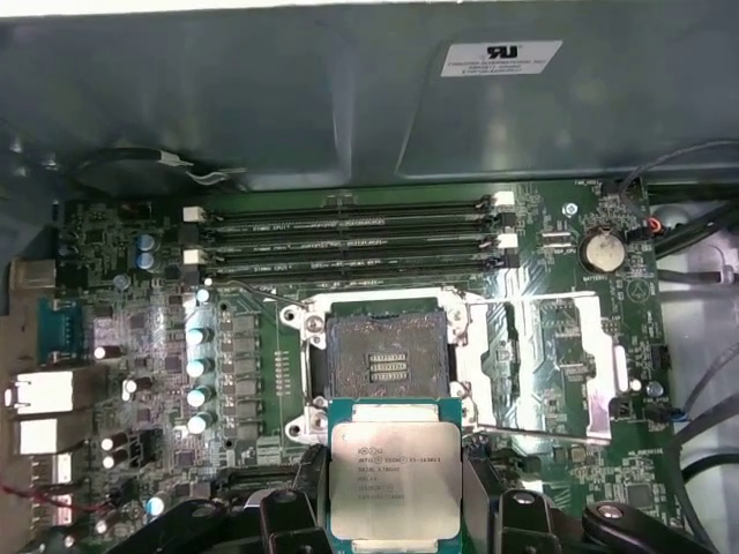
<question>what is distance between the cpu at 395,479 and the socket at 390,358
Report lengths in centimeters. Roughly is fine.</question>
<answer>Roughly 8 centimeters in a straight line.</answer>
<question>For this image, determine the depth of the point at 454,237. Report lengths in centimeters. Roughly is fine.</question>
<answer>That's 23 centimeters.</answer>
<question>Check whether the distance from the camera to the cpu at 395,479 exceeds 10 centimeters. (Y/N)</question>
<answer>Y</answer>
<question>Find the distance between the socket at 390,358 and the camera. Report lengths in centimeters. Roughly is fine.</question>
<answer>It's 23 centimeters away.</answer>
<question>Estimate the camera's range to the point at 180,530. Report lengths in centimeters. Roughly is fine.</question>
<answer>Approximately 10 centimeters.</answer>
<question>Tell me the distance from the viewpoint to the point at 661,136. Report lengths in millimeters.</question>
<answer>Maybe 193 millimeters.</answer>
